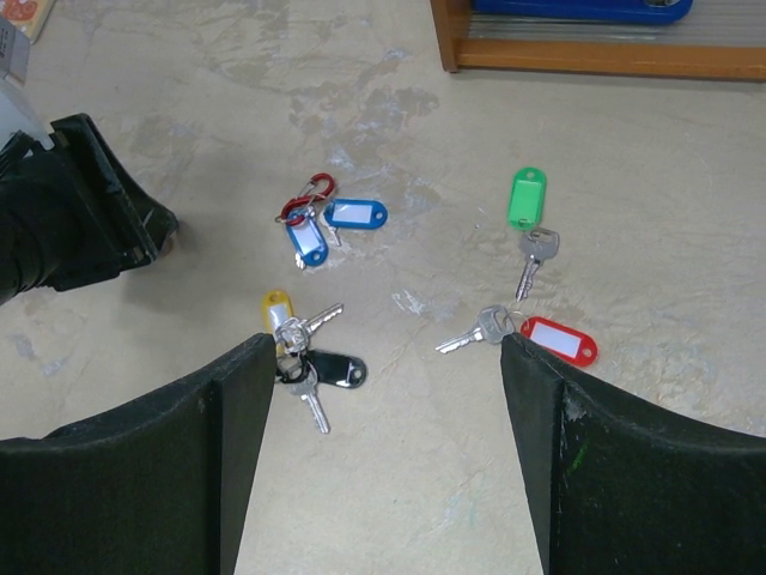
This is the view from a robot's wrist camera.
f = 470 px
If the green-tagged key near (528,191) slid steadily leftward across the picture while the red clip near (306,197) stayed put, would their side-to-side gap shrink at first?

yes

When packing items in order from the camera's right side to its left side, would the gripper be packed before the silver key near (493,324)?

no

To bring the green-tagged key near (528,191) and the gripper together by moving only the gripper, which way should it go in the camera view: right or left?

right

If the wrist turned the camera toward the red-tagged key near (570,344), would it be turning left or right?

right

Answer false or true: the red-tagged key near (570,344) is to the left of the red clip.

false

